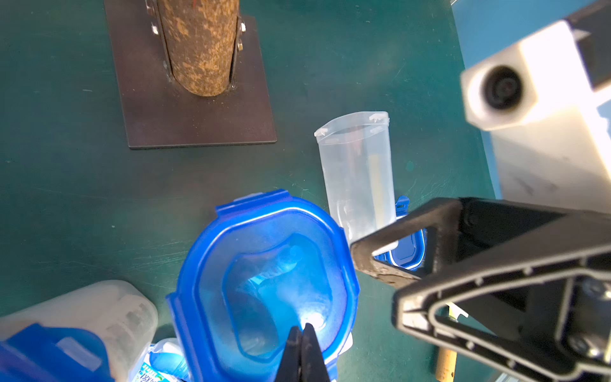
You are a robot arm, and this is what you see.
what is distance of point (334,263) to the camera Roughly 10.3 centimetres from the viewpoint.
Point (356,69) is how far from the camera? Roughly 31.2 centimetres.
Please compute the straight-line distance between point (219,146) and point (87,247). I get 13.7 centimetres.
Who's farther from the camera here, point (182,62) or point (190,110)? Point (190,110) sits farther back.
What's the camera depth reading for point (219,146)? The depth is 22.6 centimetres.
